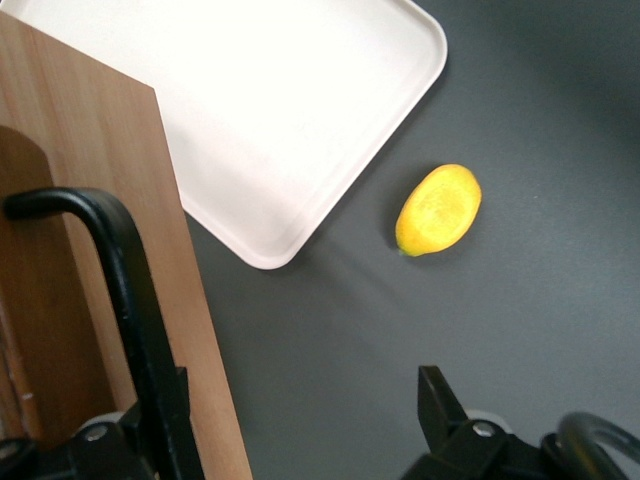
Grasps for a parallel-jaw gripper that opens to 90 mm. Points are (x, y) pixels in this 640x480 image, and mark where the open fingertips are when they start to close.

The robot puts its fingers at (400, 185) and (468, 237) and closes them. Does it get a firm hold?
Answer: Yes

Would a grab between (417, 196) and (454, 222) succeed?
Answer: No

